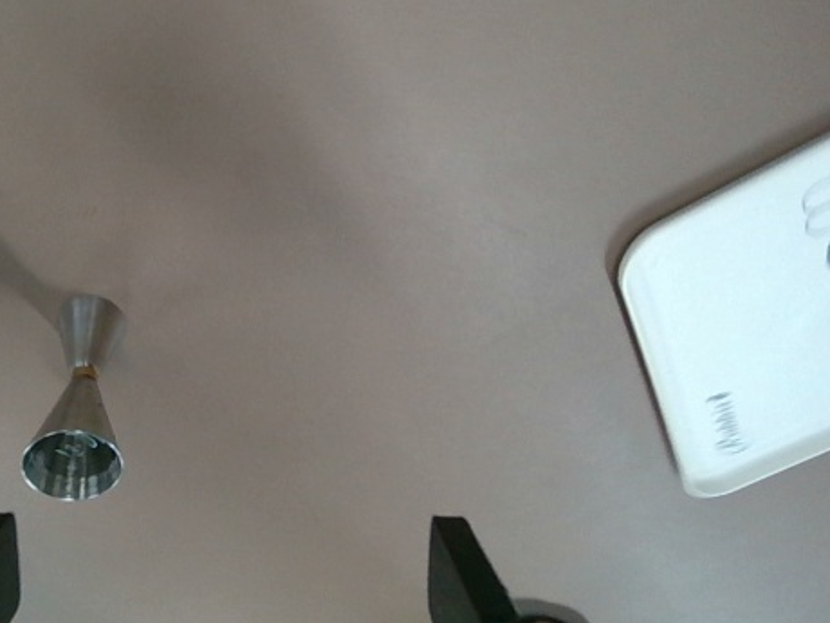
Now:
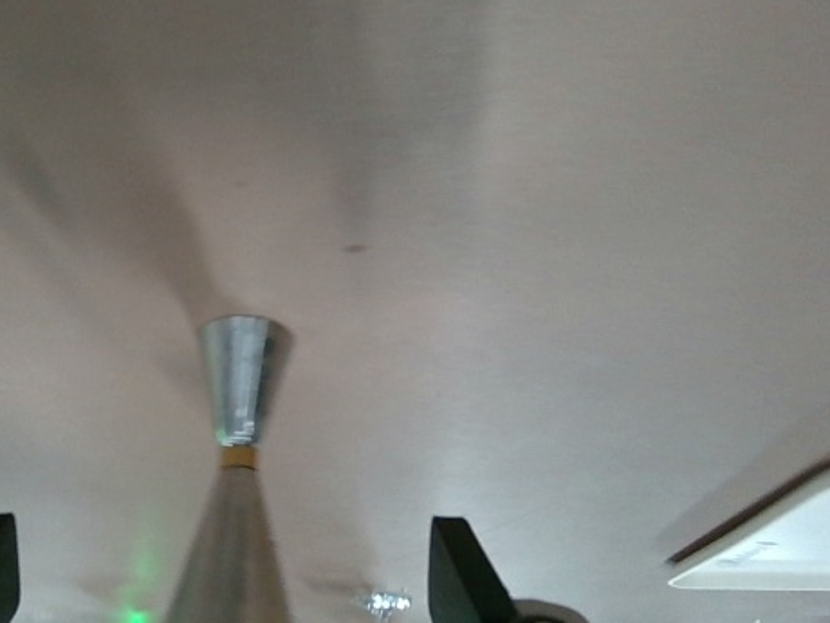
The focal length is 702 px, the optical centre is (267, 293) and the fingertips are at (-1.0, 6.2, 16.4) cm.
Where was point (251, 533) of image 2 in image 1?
[101, 419]
